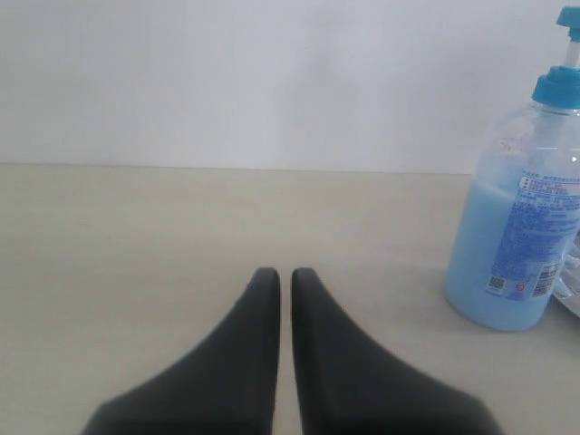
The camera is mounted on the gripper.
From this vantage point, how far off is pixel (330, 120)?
approximately 25.9 inches
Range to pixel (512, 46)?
approximately 24.2 inches
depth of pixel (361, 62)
approximately 24.2 inches
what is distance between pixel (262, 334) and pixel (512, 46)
approximately 25.9 inches
